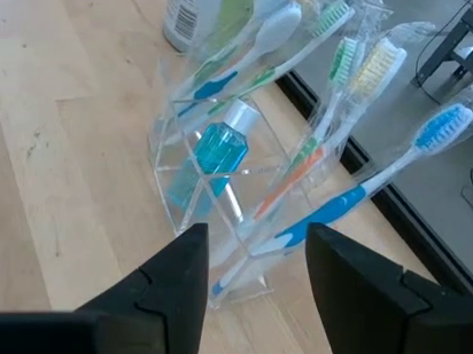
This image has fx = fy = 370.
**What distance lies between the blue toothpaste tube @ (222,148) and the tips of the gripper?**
~0.165 metres

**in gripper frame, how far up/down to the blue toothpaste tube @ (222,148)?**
down 0.021 metres

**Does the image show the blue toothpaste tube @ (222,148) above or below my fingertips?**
above

